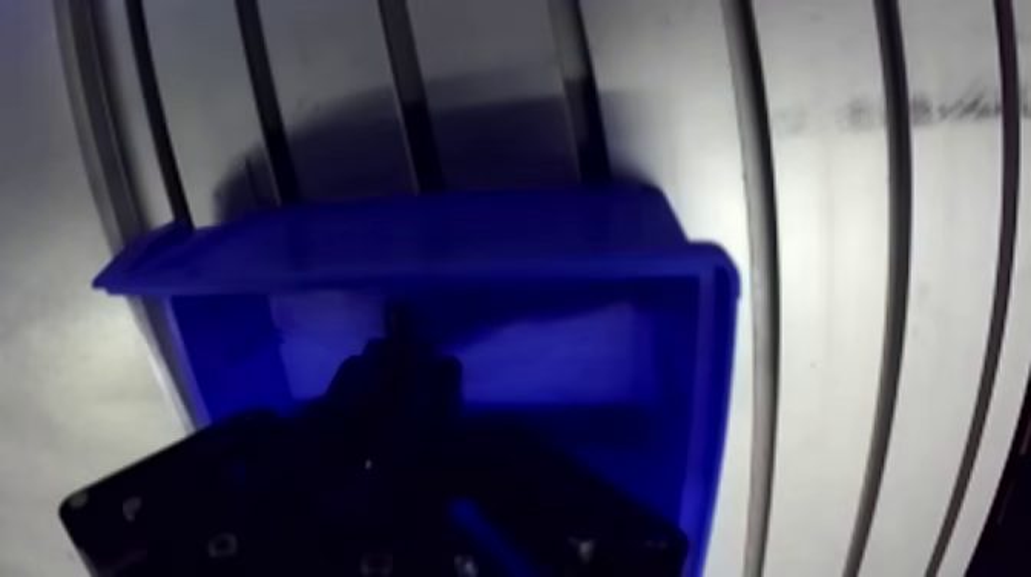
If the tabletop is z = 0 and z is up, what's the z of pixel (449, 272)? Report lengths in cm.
7.4
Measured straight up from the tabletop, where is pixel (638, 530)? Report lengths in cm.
9.8
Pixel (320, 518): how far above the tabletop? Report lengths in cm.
10.6
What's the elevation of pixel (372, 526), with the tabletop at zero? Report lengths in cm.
10.8
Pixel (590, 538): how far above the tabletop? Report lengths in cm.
10.0
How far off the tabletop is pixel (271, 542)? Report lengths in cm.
11.7
